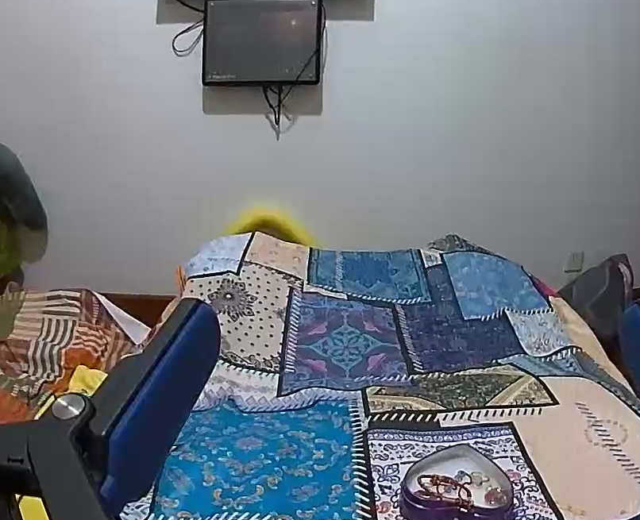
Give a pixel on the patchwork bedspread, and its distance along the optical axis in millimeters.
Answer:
(291,456), 508 millimeters

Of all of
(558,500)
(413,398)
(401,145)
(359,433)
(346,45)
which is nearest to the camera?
(558,500)

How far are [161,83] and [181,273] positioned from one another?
89.8cm

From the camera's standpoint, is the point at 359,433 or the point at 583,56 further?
the point at 583,56

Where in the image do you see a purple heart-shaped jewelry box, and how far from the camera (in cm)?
[456,493], 39.3 cm

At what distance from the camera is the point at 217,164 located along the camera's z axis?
5.415 ft

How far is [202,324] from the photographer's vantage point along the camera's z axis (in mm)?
117

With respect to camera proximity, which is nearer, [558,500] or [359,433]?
[558,500]

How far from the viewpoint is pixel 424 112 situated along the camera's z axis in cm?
159.7

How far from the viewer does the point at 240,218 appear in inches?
67.67

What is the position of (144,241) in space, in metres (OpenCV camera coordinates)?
(-0.656, -0.044, 1.738)

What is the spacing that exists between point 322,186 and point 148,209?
0.64 meters

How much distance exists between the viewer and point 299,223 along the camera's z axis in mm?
1727

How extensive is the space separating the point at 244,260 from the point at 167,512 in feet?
1.94

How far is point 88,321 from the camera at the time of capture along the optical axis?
111.0 centimetres

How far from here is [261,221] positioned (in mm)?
1721

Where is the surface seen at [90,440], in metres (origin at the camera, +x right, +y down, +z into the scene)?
(-0.044, 0.035, 0.080)

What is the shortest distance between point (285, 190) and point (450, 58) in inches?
29.04

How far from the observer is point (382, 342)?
0.81 metres
